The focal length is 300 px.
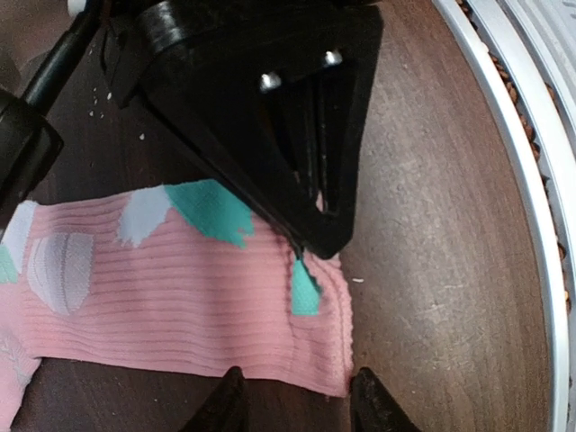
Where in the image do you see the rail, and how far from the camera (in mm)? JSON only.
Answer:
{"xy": [520, 179], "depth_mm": 112}

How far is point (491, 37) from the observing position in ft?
0.386

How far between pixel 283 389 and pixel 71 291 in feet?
0.353

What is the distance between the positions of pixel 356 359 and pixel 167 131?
0.357ft

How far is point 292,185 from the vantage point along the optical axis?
7.8cm

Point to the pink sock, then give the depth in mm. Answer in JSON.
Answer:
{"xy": [181, 298], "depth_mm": 108}

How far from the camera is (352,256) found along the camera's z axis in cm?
11.9

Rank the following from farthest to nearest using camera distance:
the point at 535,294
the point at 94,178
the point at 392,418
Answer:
the point at 94,178
the point at 535,294
the point at 392,418

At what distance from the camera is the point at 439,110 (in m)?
0.119

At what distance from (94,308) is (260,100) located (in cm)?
11.8

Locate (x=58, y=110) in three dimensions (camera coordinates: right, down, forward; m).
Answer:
(-0.154, -0.074, 0.145)

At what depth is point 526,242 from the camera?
4.34 inches

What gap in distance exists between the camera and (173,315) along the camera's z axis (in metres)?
0.109

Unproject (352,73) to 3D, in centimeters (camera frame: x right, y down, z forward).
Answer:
(1.6, -4.2, 7.6)

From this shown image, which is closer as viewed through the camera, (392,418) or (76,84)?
(392,418)

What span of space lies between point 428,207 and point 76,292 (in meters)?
0.161

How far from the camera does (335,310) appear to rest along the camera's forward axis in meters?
0.099

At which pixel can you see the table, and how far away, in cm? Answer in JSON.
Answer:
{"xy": [432, 271], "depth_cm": 11.5}

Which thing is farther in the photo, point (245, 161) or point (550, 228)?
point (550, 228)

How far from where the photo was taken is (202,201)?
115 millimetres
